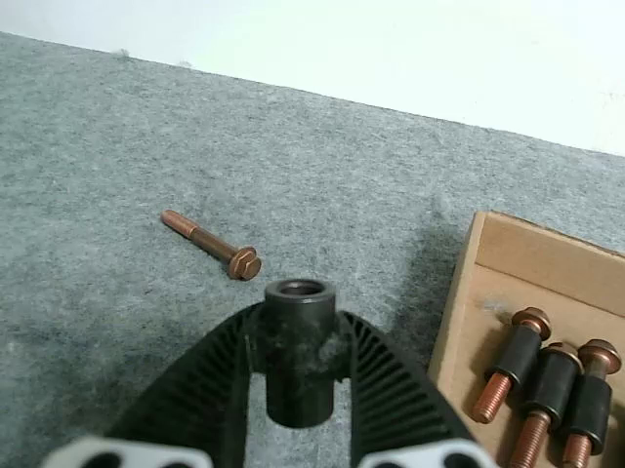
[request] Does the spot at 552,187 lie farther from the camera than the spot at 173,303?
[reply] yes
[request] Looking at this photo, what's the depth of the spot at 381,111 in m?
[reply] Roughly 0.427 m.
[request] From the spot at 173,303, how far is the spot at 442,27 in m?
[reply] Roughly 0.321 m.
